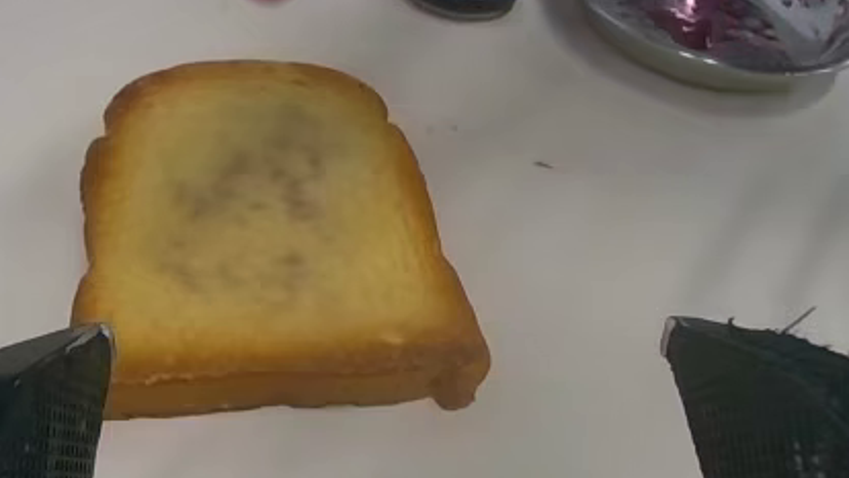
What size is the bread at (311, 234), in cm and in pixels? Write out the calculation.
Actual span ≈ 9.8 cm
Endpoints: (86, 242), (435, 231)
Apparent span = √((435 − 86)² + (242 − 231)²) = 349 px
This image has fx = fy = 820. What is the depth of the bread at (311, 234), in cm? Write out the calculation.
Distance = focal length × actual span / apparent span = 820 × 9.8 / 349 = 23.0 cm
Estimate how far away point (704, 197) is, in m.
0.291
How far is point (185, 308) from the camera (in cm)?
21.0
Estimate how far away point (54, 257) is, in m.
0.242
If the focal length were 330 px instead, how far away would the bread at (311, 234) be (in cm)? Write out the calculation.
Distance = focal length × actual span / apparent span = 330 × 9.8 / 349 = 9.3 cm
